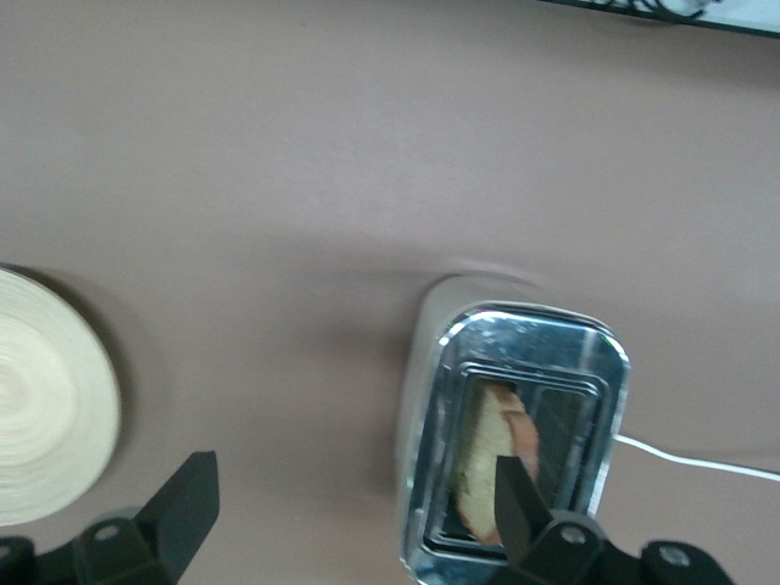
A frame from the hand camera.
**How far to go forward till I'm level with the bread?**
166 mm

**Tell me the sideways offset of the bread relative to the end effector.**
89 mm to the right

